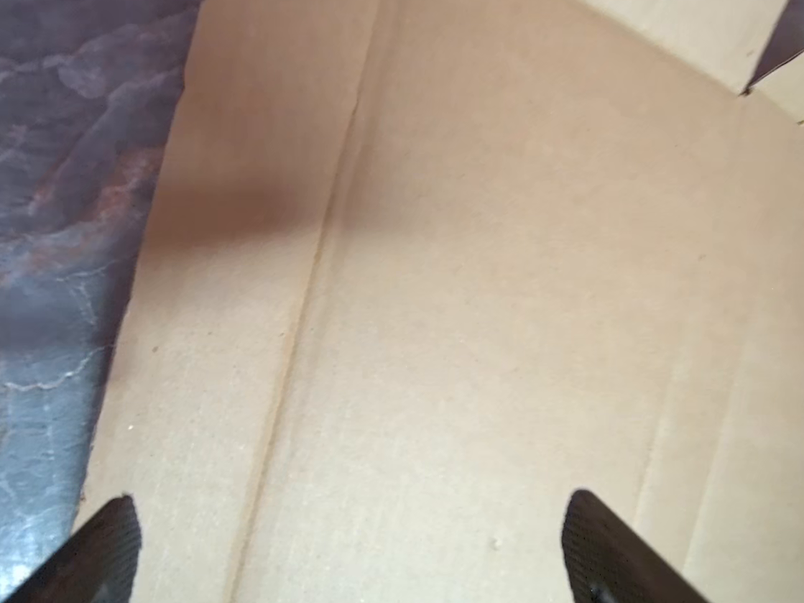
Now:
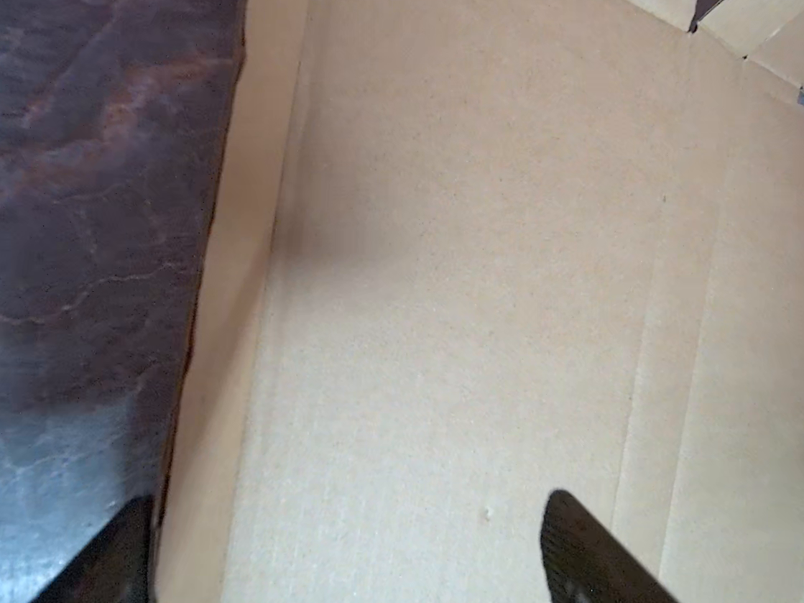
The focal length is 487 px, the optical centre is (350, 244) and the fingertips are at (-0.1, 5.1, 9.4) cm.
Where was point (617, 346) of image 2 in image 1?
[640, 397]
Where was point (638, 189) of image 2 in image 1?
[676, 245]
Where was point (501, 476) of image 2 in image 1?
[512, 508]
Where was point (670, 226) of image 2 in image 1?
[707, 283]
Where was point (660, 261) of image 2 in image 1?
[693, 317]
